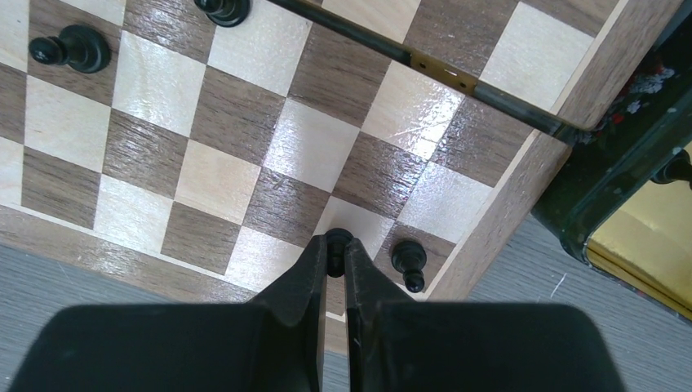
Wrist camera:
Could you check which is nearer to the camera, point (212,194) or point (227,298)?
Point (212,194)
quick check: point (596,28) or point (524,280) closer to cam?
Point (596,28)
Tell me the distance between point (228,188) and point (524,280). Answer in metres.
0.166 m
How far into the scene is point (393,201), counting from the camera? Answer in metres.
0.150 m
